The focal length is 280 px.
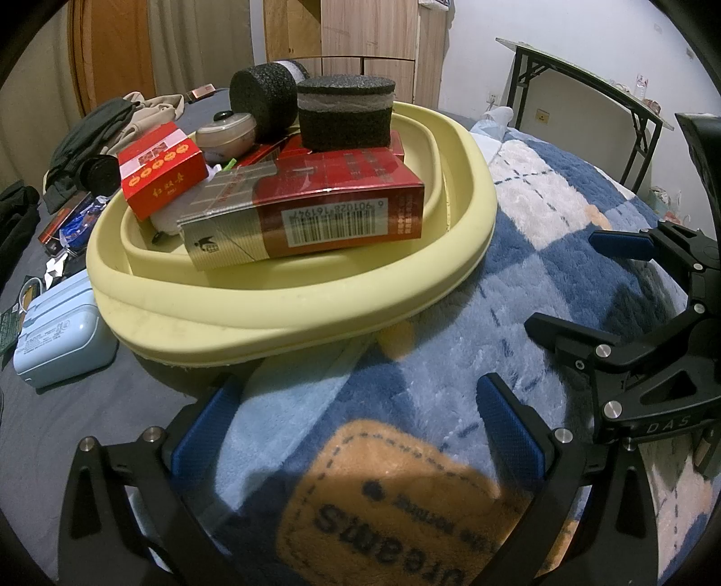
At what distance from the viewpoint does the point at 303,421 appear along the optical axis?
9.9cm

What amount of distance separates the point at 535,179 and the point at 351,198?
187mm

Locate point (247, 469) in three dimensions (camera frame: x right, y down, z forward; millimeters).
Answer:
(-42, 63, 87)

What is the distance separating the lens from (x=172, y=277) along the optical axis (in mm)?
108

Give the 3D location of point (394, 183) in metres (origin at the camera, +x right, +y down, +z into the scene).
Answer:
(0.012, -0.043, 0.095)

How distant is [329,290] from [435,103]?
2.038 meters

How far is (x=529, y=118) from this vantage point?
4.166 feet

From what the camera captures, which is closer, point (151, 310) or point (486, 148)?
point (151, 310)

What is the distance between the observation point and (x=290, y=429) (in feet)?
0.319

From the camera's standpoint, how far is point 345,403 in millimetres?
104

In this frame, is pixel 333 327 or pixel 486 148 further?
pixel 486 148

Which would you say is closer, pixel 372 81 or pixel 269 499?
pixel 269 499

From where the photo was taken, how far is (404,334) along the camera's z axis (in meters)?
0.123

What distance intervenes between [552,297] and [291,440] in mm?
148

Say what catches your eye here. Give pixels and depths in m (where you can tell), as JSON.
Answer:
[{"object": "light blue case", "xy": [59, 333]}, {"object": "black-framed folding table", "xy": [589, 80]}, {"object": "small round lidded jar", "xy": [225, 133], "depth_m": 0.140}, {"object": "black foam cylinder", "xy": [344, 112], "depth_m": 0.124}, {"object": "pale yellow basin", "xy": [288, 310], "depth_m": 0.080}]

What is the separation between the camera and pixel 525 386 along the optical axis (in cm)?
10.7

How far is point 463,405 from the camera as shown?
0.106 meters

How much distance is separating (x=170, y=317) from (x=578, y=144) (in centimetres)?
204.6
